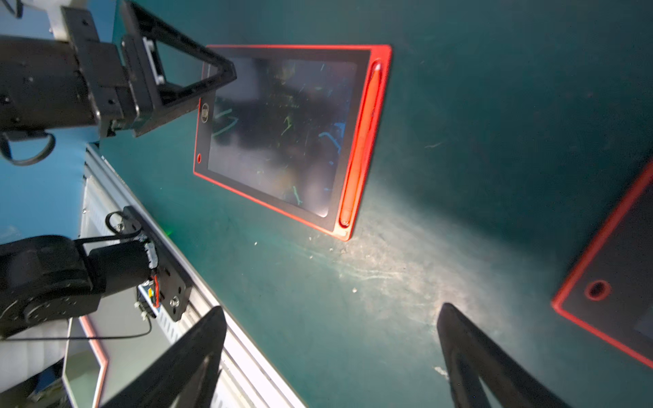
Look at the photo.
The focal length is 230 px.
[request] In the eye-in-hand camera, how far vertically is the tablet from the gripper's approach line?
(a) down: 3.6 cm
(b) up: 3.6 cm
[reply] b
[request] My fingers vs the tablet: how far apart, left to right?
(a) right: 4.8 cm
(b) left: 4.8 cm
[reply] b
